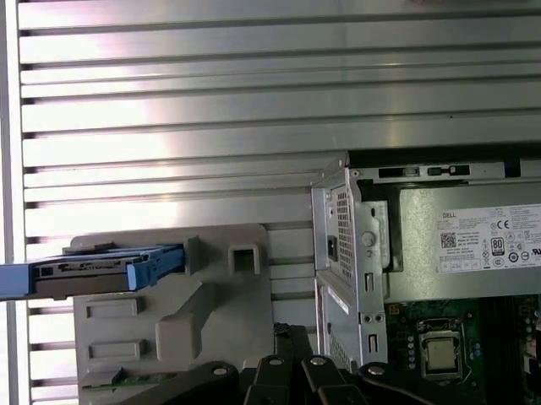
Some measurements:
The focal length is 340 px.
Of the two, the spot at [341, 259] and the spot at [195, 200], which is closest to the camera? the spot at [341, 259]
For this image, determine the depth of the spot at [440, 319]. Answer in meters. 0.360 m
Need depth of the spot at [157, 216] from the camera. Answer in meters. 0.378 m
